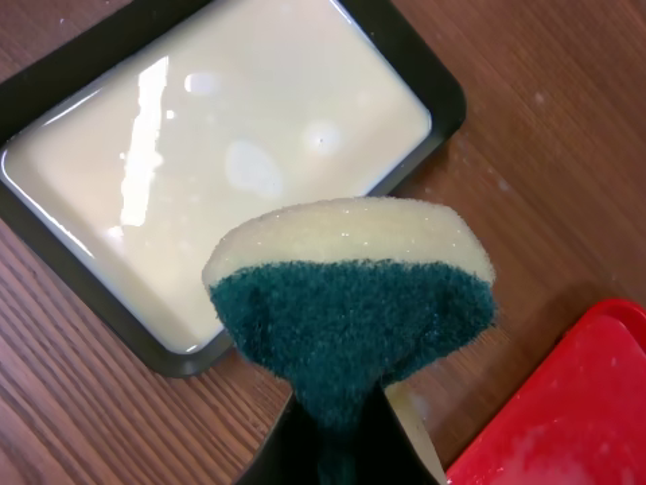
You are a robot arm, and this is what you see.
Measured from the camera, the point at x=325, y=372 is seven centimetres away.
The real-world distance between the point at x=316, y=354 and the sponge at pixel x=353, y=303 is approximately one centimetre.
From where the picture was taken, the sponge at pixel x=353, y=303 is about seven centimetres away.
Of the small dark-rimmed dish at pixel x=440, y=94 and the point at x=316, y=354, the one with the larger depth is the small dark-rimmed dish at pixel x=440, y=94.
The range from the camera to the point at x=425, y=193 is thirty-three centimetres.
